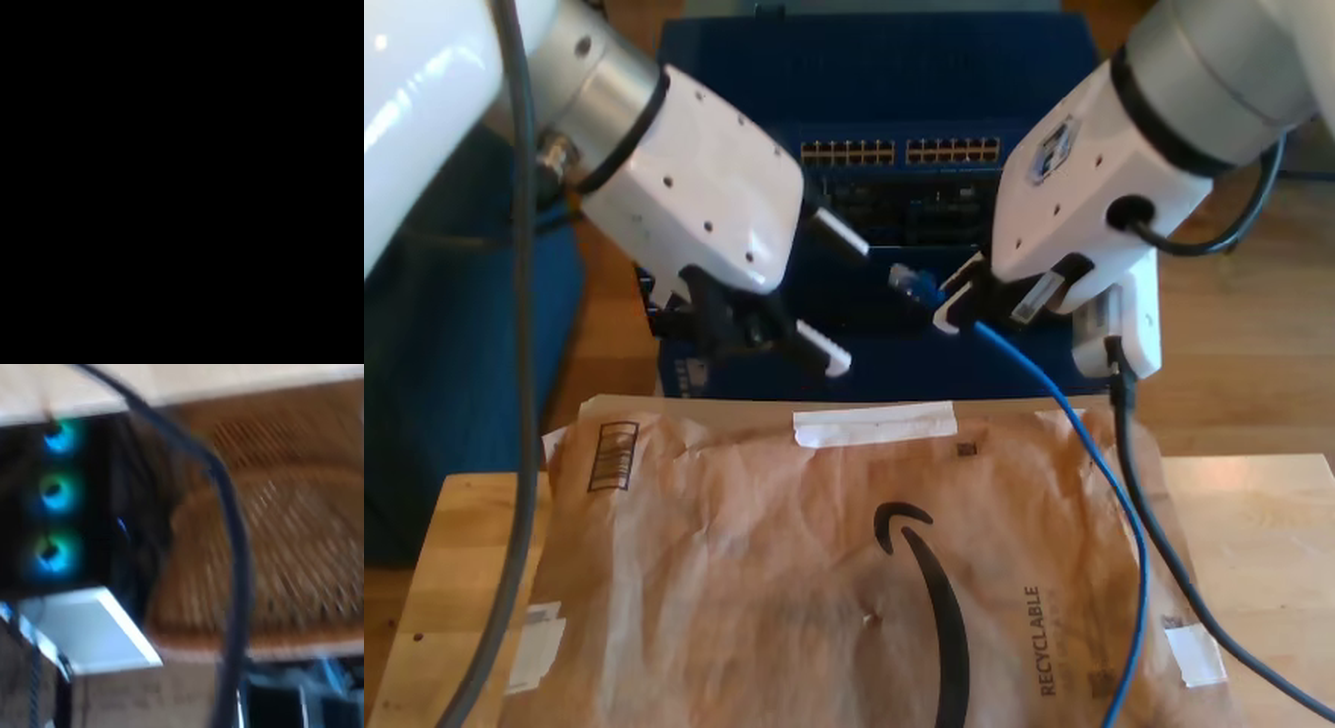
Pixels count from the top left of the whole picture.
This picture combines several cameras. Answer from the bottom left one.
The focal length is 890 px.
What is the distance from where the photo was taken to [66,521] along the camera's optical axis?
1.742 m

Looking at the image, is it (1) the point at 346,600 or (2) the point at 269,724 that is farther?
(2) the point at 269,724

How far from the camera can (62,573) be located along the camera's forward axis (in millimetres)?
1699

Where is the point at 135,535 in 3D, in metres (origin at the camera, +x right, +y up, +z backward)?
(-0.106, 0.025, -2.047)

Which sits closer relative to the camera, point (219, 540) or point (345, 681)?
point (219, 540)

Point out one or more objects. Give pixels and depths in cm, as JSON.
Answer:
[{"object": "wicker chair", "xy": [302, 556], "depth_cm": 146.4}]

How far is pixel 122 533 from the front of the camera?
6.214 feet

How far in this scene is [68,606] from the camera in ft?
5.720

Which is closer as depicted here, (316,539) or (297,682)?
(316,539)

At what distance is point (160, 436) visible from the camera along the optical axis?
83.12 inches

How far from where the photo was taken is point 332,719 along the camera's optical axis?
2.951 metres

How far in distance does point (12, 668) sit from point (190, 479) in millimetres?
689

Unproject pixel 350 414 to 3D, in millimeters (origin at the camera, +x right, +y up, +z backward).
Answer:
(335, 262, -1771)

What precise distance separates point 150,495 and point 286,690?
31.04 inches

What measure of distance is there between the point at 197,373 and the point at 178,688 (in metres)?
1.824

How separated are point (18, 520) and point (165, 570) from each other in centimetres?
34.9

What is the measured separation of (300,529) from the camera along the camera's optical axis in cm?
150.1

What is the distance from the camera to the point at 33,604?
171.8 cm
